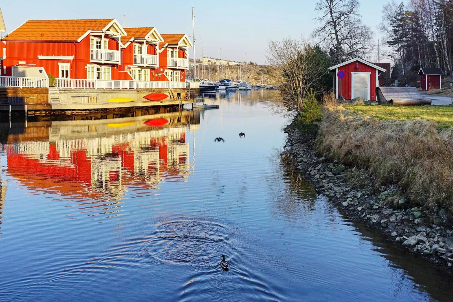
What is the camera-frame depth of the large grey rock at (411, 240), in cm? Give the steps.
Opposite edges: (405, 245), (417, 236)
Actual size parallel to the image plane ~ 34.0 cm
Apparent size = sqrt((417 - 405)**2 + (245 - 236)**2) = 15 px
Focal length ~ 490 px
Distance = focal length * actual size / apparent size = 490 * 34.0 / 15 = 1110.7 cm
